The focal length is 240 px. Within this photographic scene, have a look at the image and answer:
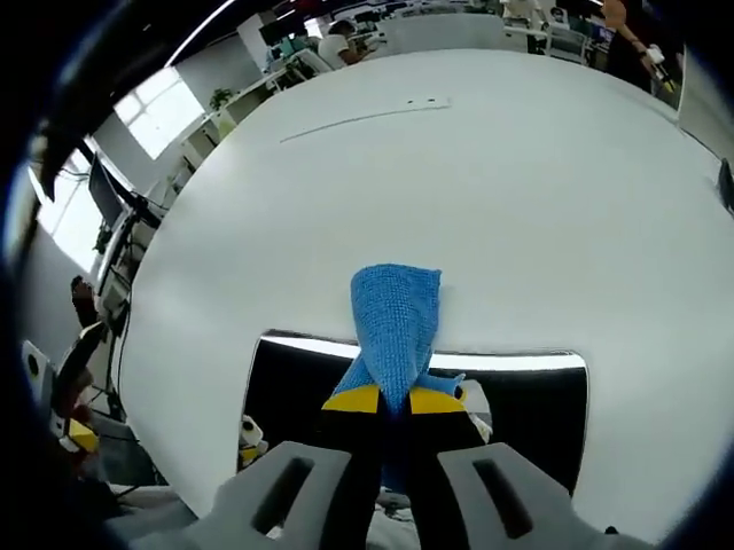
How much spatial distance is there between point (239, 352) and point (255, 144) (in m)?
0.439

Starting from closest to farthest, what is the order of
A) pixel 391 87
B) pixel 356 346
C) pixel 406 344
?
1. pixel 406 344
2. pixel 356 346
3. pixel 391 87

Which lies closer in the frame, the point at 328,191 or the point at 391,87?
the point at 328,191

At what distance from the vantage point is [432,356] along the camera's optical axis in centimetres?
13.3

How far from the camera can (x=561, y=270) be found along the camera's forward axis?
13.1cm

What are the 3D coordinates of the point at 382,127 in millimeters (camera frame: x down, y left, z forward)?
(-195, -3, 268)

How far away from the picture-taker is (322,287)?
0.177m

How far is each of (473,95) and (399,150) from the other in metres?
0.196

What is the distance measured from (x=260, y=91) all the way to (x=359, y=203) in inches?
174.18

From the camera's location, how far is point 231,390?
158mm

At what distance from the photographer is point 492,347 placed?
126mm

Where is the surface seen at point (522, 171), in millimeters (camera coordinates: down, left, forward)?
(-98, -129, 176)

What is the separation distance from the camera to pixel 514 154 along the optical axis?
188 mm

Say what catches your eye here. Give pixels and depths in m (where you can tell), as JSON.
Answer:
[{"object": "mirror", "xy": [287, 395]}, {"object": "white table", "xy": [482, 195], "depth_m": 0.176}, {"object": "blue cleaning cloth", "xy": [396, 321], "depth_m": 0.103}]

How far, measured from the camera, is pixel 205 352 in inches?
7.20

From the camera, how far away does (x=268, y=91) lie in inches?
111.37

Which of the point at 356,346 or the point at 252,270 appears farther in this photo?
the point at 252,270

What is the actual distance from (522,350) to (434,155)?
0.626 ft
